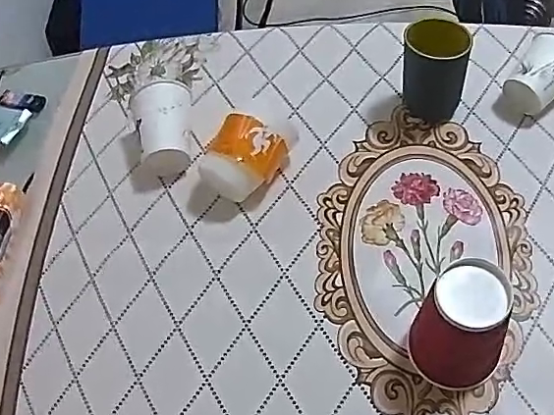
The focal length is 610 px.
Does the width of the dark green cup at 436,57 exceed 30mm? (Y/N)
Y.
I'm wondering how far the dark green cup at 436,57 is from the red cup at 463,318. In millimeters, please. A rough figure will do.
About 279mm.
From the camera, how far is the dark green cup at 436,57, in millimeters? A rough figure will do.
About 556mm.
Which is the closer of the two, the white cup at 550,62 or the red cup at 463,318?
The red cup.
